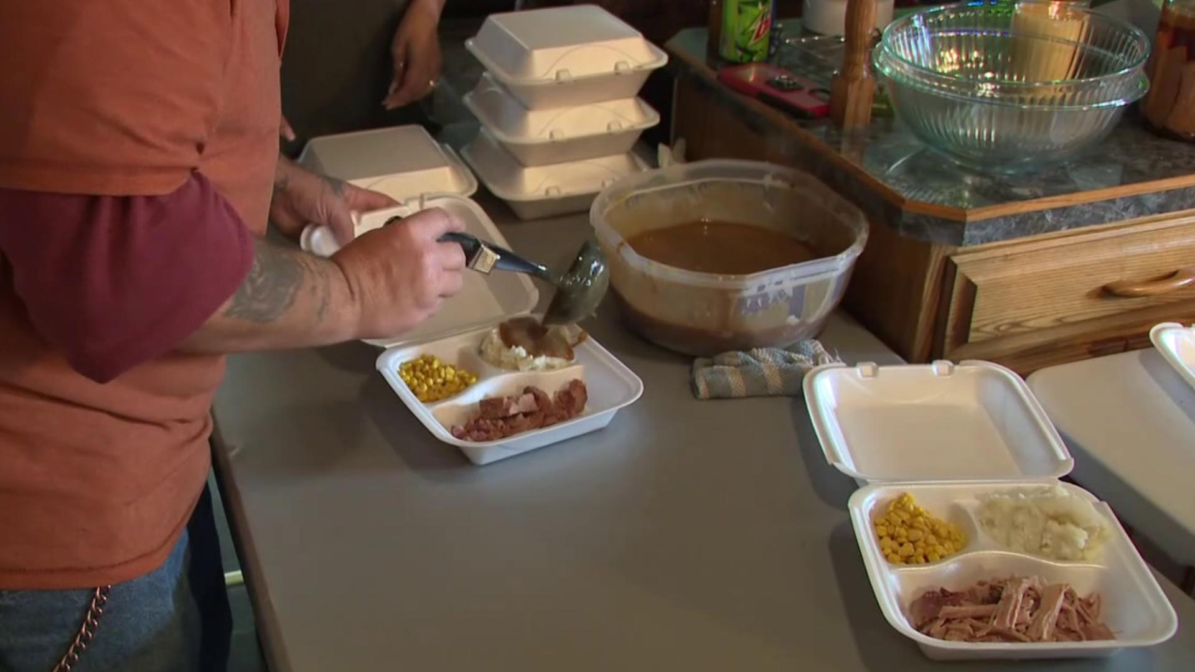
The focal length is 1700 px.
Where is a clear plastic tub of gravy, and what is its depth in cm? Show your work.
Position in the image: (716, 294)
Edge pixels: (604, 251), (857, 256)
Apparent size = √((857 - 604)² + (256 - 251)²) = 253 px
Real size ≈ 24.1 cm
Distance = focal length × real size / apparent size = 1700 × 24.1 / 253 = 161.9 cm
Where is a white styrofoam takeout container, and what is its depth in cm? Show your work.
Position in the image: (950, 476)
Edge pixels: (818, 368), (1151, 644)
Apparent size = √((1151 - 818)² + (644 - 368)²) = 433 px
Real size ≈ 37.6 cm
Distance = focal length × real size / apparent size = 1700 × 37.6 / 433 = 147.6 cm
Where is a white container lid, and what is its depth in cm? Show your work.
Position in the image: (933, 424)
Edge pixels: (806, 404), (1060, 438)
Apparent size = √((1060 - 806)² + (438 - 404)²) = 256 px
Real size ≈ 22.9 cm
Distance = focal length × real size / apparent size = 1700 × 22.9 / 256 = 152.1 cm
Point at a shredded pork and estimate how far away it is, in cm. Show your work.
Position in the image: (1011, 612)
Edge pixels: (909, 610), (1100, 615)
Apparent size = √((1100 - 909)² + (615 - 610)²) = 191 px
Real size ≈ 14.6 cm
Distance = focal length × real size / apparent size = 1700 × 14.6 / 191 = 129.9 cm
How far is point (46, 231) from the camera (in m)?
1.13
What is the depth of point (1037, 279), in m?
1.59
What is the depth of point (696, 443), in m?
1.49
